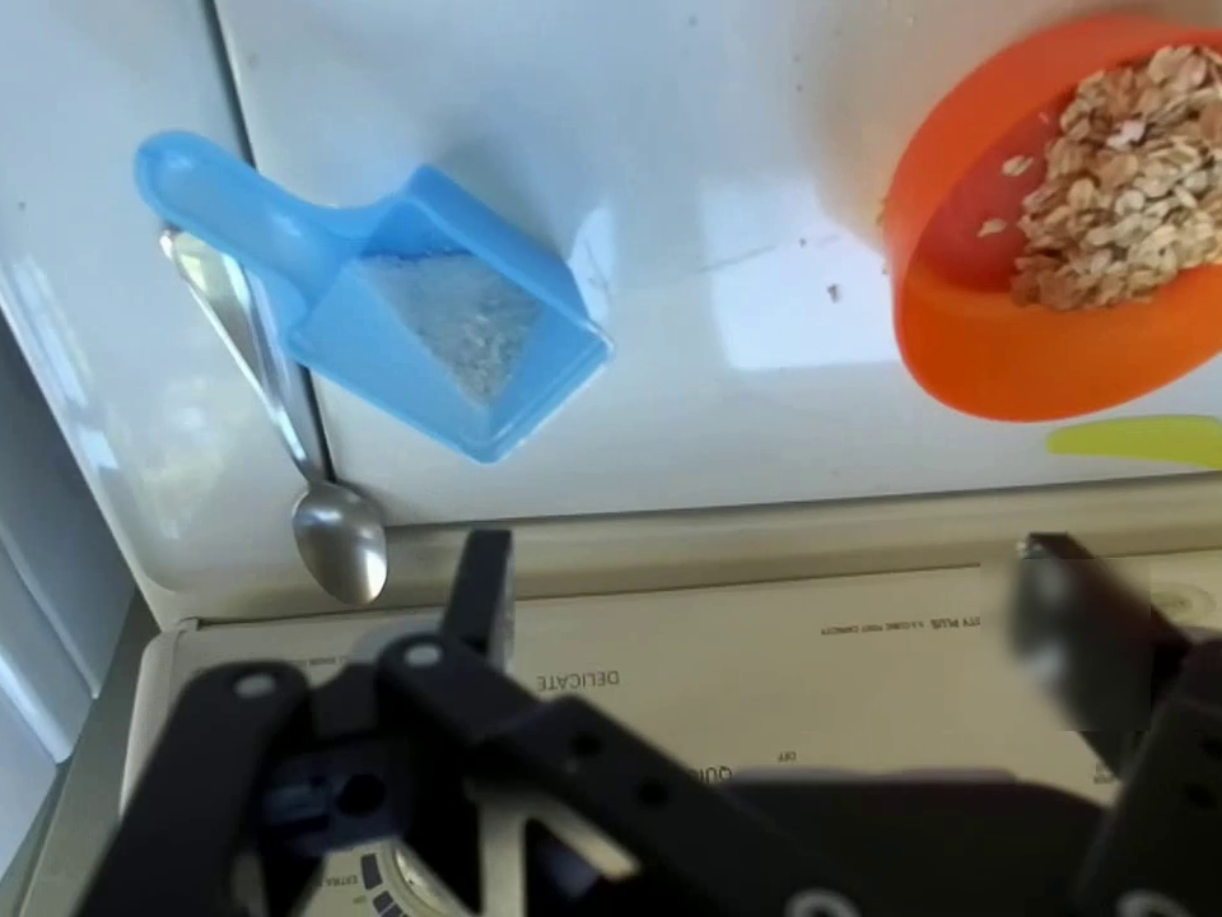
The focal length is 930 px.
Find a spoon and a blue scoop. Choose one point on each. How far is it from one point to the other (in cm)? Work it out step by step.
Spoon: at (341, 541), depth ≈ 35.8 cm
Blue scoop: at (386, 363), depth ≈ 27.6 cm
Gap across the image ≈ 6.9 cm
Depth gap = 35.8 − 27.6 = 8.2 cm
Total distance = √(gap across the image² + depth gap²) = √(6.9² + 8.2²) = 10.7 cm
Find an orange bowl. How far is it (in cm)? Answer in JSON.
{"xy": [1111, 363], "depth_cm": 29.5}
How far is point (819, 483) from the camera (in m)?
0.380
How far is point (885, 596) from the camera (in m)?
0.385
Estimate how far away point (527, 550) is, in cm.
39.2
